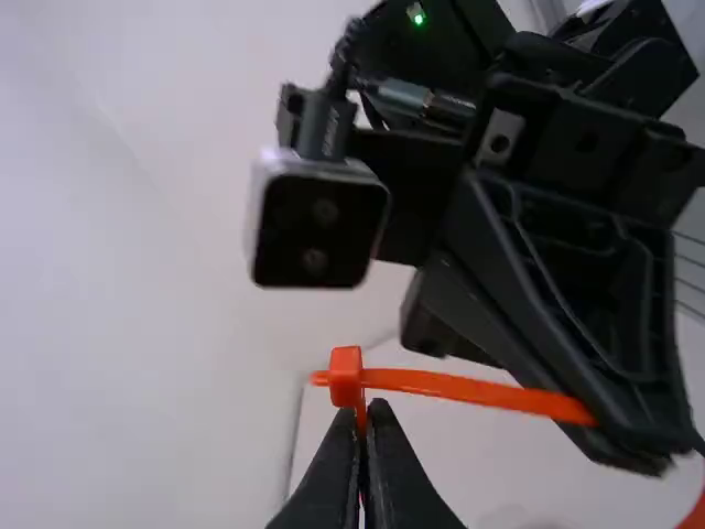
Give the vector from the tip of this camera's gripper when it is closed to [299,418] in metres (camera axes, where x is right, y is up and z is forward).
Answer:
(-0.133, -0.281, 0.810)

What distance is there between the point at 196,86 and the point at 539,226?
81.1 centimetres

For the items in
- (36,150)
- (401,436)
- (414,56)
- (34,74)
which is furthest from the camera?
(34,74)

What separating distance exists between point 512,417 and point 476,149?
1.839 ft

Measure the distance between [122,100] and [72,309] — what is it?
44.6 centimetres

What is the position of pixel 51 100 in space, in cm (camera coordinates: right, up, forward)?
(-53.6, 29.0, 73.4)

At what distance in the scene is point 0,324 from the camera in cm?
44.8

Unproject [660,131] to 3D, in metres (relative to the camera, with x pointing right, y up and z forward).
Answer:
(0.091, 0.042, 0.130)

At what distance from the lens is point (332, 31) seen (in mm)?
750

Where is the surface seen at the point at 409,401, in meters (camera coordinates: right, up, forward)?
(0.083, -0.234, 0.757)

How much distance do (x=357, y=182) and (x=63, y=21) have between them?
907mm

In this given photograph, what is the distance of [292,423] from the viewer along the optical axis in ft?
2.87

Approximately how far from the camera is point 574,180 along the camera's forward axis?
5.30 inches

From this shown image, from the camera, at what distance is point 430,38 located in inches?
7.43

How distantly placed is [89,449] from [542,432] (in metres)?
0.54

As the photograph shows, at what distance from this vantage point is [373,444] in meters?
0.07

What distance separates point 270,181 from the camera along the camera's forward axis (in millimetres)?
114

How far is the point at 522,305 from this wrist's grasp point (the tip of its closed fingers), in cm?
4.6

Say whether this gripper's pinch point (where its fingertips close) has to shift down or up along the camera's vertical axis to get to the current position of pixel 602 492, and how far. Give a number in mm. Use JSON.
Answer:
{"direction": "down", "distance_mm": 206}

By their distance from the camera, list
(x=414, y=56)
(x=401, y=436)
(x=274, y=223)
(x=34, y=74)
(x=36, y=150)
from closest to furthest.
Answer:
(x=401, y=436), (x=274, y=223), (x=414, y=56), (x=36, y=150), (x=34, y=74)

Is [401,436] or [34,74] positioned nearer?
[401,436]

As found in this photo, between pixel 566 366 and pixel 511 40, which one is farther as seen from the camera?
pixel 511 40

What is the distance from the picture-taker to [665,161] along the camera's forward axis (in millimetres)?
125

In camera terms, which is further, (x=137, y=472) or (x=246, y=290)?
(x=246, y=290)

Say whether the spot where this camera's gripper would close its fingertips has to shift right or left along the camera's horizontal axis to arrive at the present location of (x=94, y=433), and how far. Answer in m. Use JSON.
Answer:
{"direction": "left", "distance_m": 0.299}

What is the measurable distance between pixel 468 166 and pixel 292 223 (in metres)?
0.06

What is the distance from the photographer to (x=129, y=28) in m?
0.75
